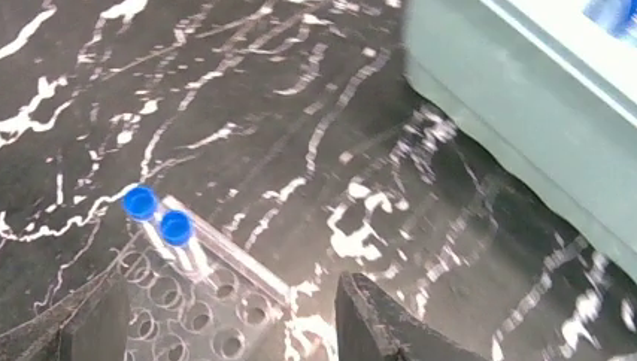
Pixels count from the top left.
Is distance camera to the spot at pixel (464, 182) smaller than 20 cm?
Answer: nope
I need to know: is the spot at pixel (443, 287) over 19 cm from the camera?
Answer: yep
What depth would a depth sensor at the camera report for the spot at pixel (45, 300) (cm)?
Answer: 32 cm
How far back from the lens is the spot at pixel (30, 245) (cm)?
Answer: 33 cm
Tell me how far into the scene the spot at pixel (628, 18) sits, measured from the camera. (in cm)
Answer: 35 cm
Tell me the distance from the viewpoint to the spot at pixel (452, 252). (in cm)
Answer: 34 cm
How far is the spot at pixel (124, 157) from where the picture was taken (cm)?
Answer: 35 cm
